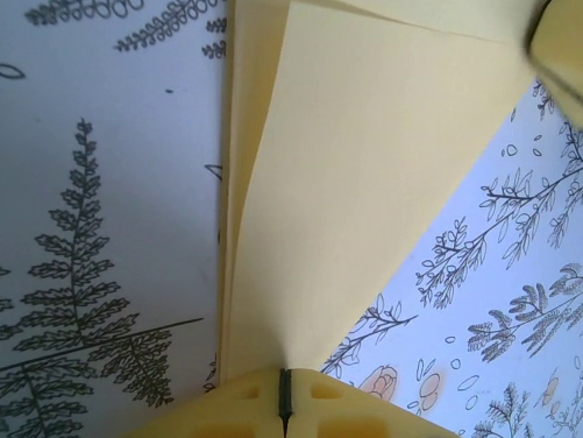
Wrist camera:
Which is the far one, the spot at pixel [433, 139] or the spot at pixel [93, 254]? Reply in plain English. The spot at pixel [433, 139], it's more distant.
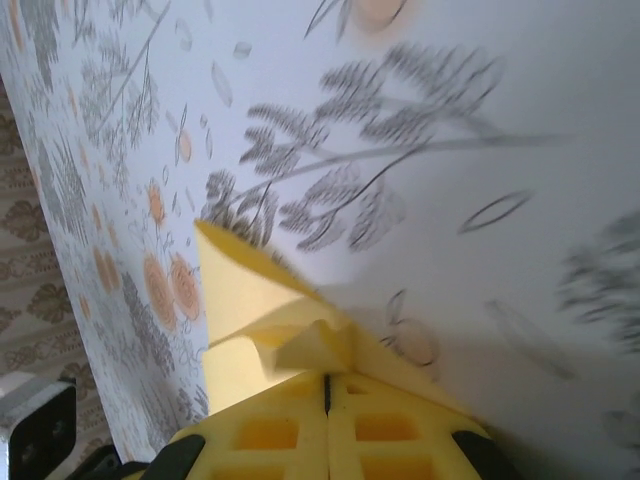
Which is the far one, the spot at pixel [306, 203] or the spot at pixel [143, 20]? Reply in plain English. The spot at pixel [143, 20], it's more distant.
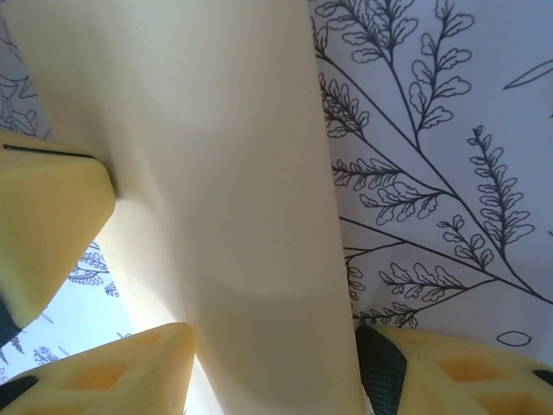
Which is the far one, the spot at pixel [390, 183] or the spot at pixel [110, 178]? Reply in plain English. The spot at pixel [110, 178], it's more distant.
